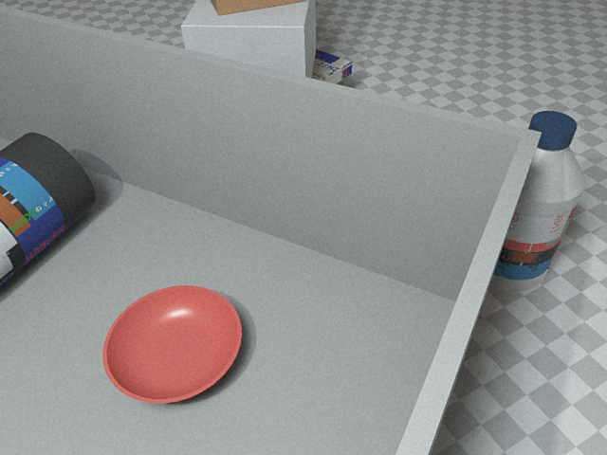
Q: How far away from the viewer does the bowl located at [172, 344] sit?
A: 41.2 cm
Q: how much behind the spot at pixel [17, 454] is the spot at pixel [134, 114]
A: 12.0 cm
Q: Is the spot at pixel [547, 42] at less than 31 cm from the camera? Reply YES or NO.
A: NO
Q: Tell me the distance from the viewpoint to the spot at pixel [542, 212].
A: 38.3 cm
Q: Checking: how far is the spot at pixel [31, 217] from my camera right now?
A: 44.2 cm
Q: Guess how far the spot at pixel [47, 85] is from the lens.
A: 51.3 cm
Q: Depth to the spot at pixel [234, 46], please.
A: 52.3 cm
